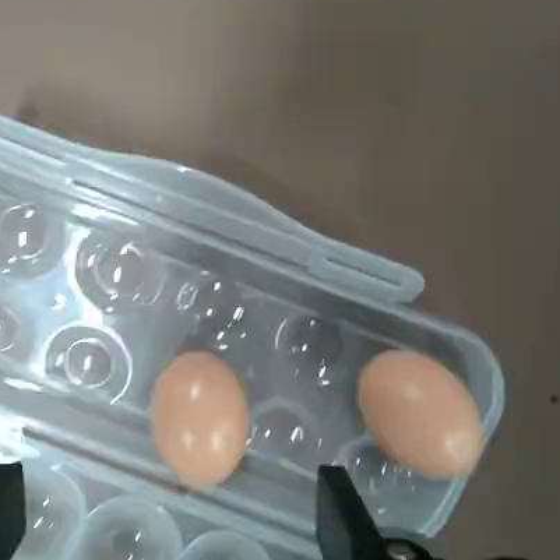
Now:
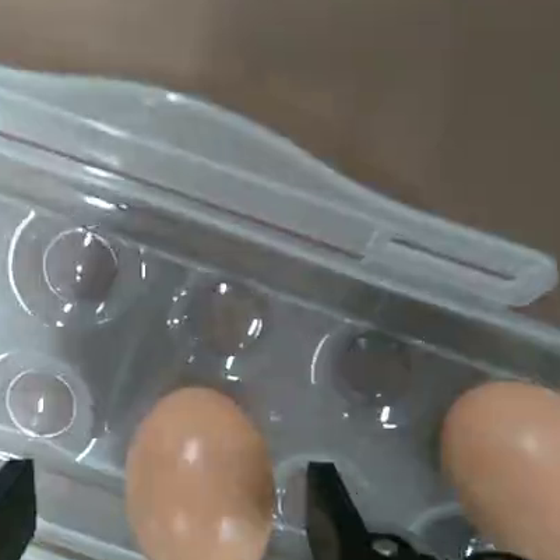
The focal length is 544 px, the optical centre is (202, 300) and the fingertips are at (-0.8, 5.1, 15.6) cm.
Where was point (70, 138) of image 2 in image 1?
[120, 188]
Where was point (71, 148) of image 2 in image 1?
[121, 194]
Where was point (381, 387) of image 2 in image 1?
[321, 354]
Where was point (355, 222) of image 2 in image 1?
[303, 247]
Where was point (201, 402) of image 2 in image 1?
[202, 362]
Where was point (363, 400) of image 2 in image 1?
[309, 362]
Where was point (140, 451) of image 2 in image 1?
[160, 393]
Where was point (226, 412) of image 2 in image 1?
[219, 369]
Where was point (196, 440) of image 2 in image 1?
[198, 389]
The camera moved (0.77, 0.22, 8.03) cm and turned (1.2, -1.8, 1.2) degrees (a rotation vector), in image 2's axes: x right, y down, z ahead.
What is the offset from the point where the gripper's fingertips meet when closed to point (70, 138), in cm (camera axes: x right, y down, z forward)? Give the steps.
In image 1: (120, 188)
Lens distortion: small
Corrected for the turn = (120, 188) rotated by (-1.2, 1.8, -1.2) degrees = (136, 202)
Parallax in x = 136 - 70 = 66 px
Pixels from centre = 136 - 202 = -66 px
Depth = (focal length · move right - pixels from centre · move ahead) / parallax = (544 · 0.77 - (-66) · 8.03) / 66 = (418.88 - (-529.98)) / 66 = 948.86 / 66 = 14.4 cm
Right of the camera = (x - centre x) · depth / focal length = (70 - 202) · 14.4 / 544 = -3.5 cm
Down from the camera = (y - centre y) · depth / focal length = (138 - 300) · 14.4 / 544 = -4.3 cm
From the fingertips = (right, down, depth) - fingertips = (-3.5, -4.3, 14.4) - (-0.8, 5.1, 15.6) = (-2.7, -9.4, -1.2) cm
Is that point where the fingertips would close? no
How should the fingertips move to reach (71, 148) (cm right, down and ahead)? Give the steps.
In image 1: (121, 194)
Lens distortion: small
Corrected for the turn = (121, 194) rotated by (-1.2, 1.8, -1.2) degrees = (137, 208)
Parallax in x = 137 - 71 = 66 px
Pixels from centre = 137 - 202 = -65 px
Depth = (focal length · move right - pixels from centre · move ahead) / parallax = (544 · 0.77 - (-65) · 8.03) / 66 = (418.88 - (-521.95)) / 66 = 940.83 / 66 = 14.3 cm
Right of the camera = (x - centre x) · depth / focal length = (71 - 202) · 14.3 / 544 = -3.4 cm
Down from the camera = (y - centre y) · depth / focal length = (148 - 300) · 14.3 / 544 = -4.0 cm
From the fingertips = (right, down, depth) - fingertips = (-3.4, -4.0, 14.3) - (-0.8, 5.1, 15.6) = (-2.6, -9.1, -1.3) cm
Is that point where the fingertips would close? no
